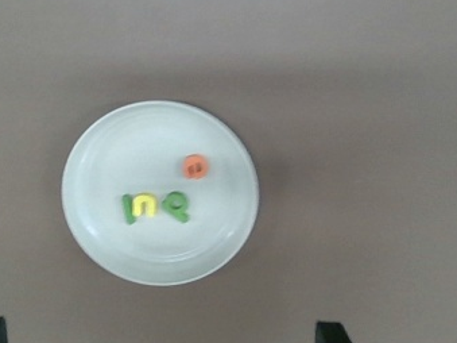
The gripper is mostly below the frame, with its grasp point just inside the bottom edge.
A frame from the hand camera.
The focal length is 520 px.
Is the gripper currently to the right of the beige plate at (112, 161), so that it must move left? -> yes
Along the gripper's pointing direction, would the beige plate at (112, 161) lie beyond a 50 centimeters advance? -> no
